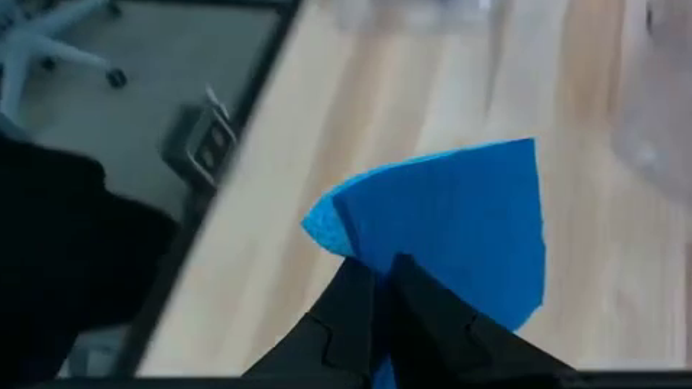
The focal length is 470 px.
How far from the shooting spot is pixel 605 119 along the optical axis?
1.095 feet

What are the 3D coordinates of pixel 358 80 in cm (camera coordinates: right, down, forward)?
(1.0, -9.4, 39.0)

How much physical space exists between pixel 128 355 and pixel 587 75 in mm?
387

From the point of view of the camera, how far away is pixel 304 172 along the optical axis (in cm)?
35.9

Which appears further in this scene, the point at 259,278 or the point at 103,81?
the point at 103,81

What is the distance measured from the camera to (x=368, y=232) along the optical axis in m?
0.100

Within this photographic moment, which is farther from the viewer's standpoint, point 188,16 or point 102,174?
point 188,16

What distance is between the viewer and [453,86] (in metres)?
0.371

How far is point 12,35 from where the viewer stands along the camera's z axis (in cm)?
157.5

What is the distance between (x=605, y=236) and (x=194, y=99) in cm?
145.9

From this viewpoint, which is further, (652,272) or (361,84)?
(361,84)

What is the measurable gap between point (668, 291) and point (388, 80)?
9.53 inches

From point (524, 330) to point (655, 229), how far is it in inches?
4.15

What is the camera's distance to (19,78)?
5.309 ft

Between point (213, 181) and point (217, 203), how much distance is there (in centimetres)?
1.9

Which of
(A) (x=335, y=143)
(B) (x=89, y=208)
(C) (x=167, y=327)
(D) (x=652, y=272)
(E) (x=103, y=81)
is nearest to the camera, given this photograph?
(D) (x=652, y=272)

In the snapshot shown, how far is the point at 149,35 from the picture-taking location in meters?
1.730

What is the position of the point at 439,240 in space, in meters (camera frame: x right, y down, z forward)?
(0.022, 0.011, 0.113)

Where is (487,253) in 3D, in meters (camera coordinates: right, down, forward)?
(0.037, 0.016, 0.124)

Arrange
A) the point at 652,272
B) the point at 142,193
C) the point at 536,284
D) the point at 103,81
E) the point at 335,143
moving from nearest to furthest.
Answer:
the point at 536,284
the point at 652,272
the point at 335,143
the point at 142,193
the point at 103,81

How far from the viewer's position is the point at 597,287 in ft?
0.933

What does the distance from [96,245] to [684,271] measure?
2.006 ft

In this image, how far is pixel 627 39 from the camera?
1.184 ft
